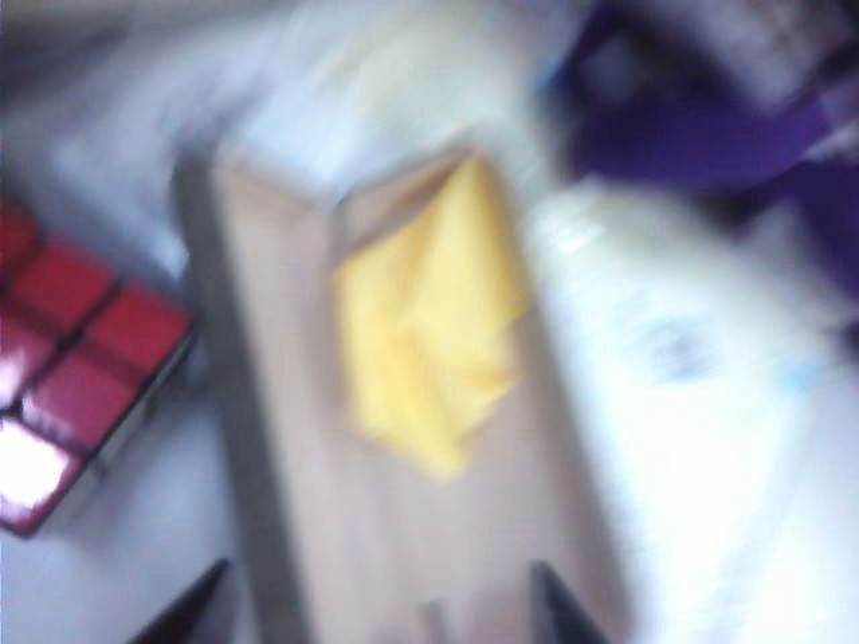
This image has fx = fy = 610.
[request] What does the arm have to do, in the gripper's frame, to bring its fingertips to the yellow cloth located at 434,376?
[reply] right by 6 mm, down by 29 mm, forward by 96 mm
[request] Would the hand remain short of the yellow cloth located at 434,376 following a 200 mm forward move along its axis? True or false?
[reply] false
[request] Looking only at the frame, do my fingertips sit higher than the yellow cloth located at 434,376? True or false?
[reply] false
